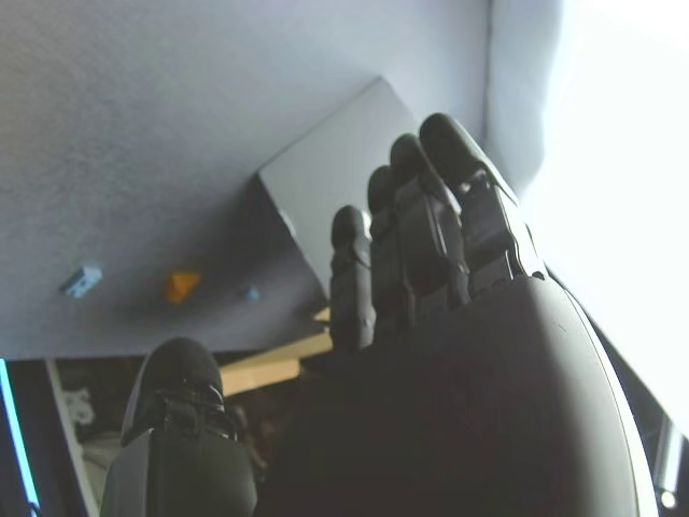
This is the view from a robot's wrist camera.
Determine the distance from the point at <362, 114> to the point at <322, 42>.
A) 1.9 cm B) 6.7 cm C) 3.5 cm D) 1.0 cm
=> B
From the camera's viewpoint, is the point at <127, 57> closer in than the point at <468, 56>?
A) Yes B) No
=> A
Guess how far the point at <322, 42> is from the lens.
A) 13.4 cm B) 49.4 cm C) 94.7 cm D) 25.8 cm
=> D
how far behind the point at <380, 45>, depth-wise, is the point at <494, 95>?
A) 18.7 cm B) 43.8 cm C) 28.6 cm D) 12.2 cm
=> D
